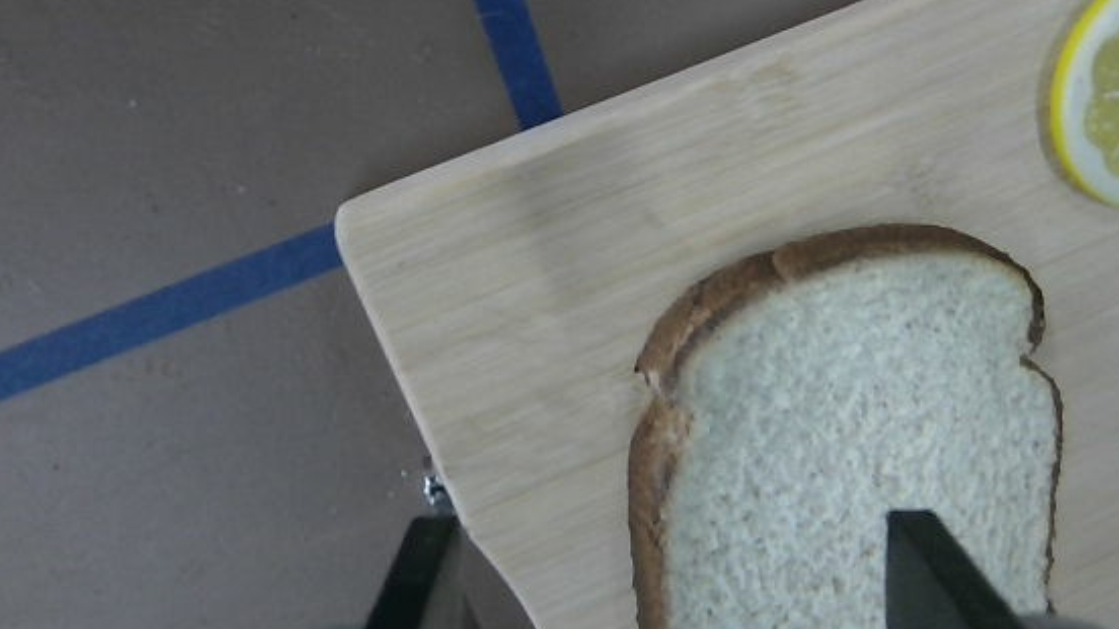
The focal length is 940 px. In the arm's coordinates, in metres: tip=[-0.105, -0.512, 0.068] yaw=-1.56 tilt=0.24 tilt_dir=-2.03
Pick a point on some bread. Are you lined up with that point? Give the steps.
Bread: pixel (846, 376)
Spot straight below the gripper: (601, 421)
Error right in the picture ≈ 0.052 m
Error up in the picture ≈ 0.010 m
Picture right, in the arm's axes = (cos(yaw), sin(yaw)) = (cos(-1.56), sin(-1.56)) = (0.011, -1.000)
Picture up, in the arm's axes = (-sin(yaw), cos(yaw)) = (1.000, 0.011)
Move = error right × picture right + error up × picture up = 0.052 × (0.011, -1.000) + 0.010 × (1.000, 0.011) = (0.011, -0.052) m
Target = tip + move = (-0.105, -0.512) + (0.011, -0.052) = (-0.094, -0.564) m
Distance to move = √(0.011² + (-0.052)²) = 0.053 m
Lined up (within 0.02 m)? 0.053 ≥ 0.02, so no
